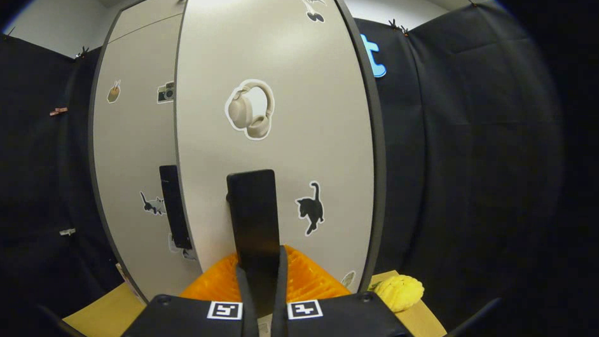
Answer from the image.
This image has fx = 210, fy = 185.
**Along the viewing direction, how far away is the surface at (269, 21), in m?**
~0.143 m

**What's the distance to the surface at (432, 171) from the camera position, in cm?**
~82.5 cm

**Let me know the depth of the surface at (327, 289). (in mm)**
~88 mm

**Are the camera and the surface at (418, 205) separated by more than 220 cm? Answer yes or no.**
No

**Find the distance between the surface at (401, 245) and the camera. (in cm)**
~87.0 cm

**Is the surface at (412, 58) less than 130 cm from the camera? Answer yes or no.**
Yes

